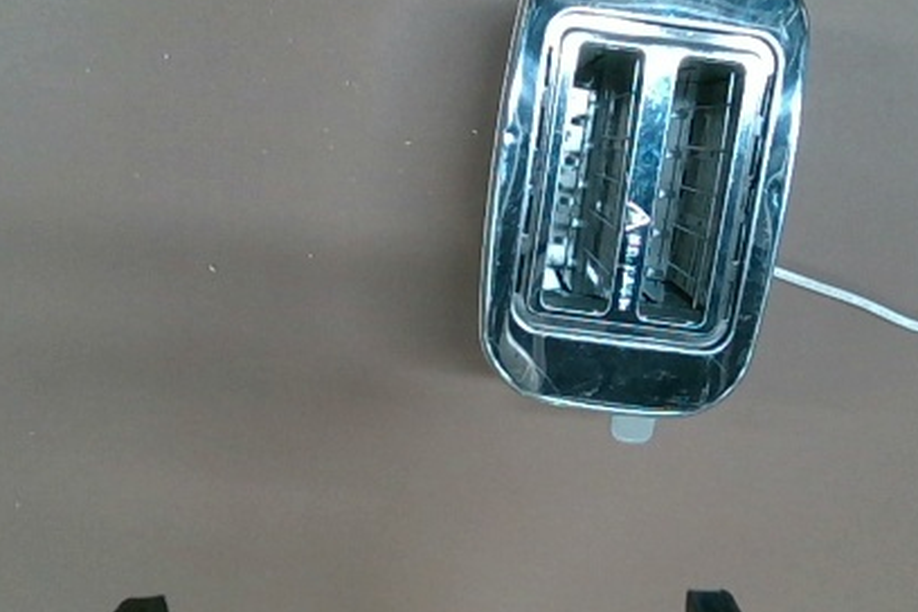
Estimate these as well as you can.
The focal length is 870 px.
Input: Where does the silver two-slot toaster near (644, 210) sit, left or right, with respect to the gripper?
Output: Right.
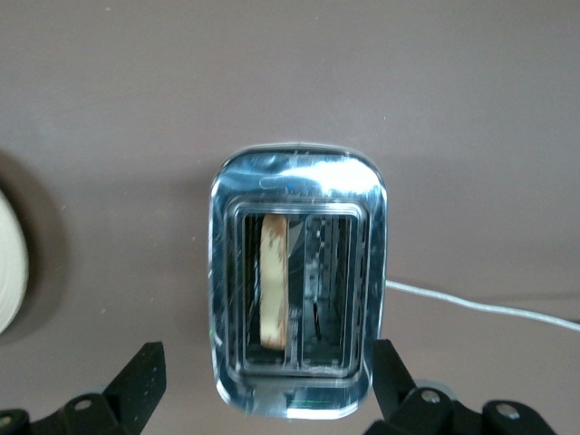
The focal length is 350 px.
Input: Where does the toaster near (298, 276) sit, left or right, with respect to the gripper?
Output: Right.
